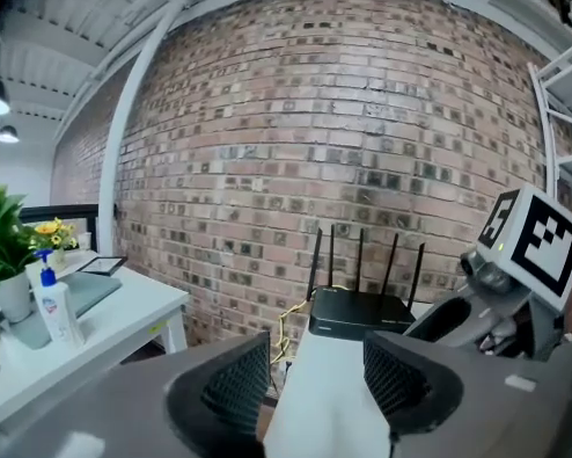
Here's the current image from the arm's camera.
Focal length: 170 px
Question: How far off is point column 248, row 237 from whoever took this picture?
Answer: Approximately 25.5 in.

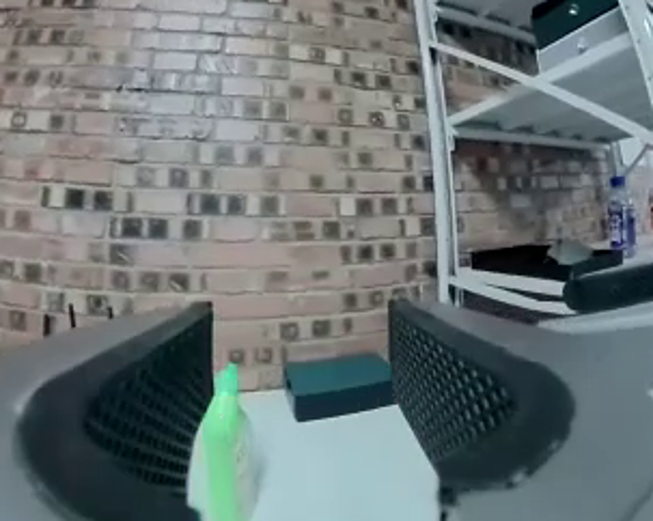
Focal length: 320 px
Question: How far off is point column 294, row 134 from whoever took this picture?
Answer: Approximately 29.7 in.

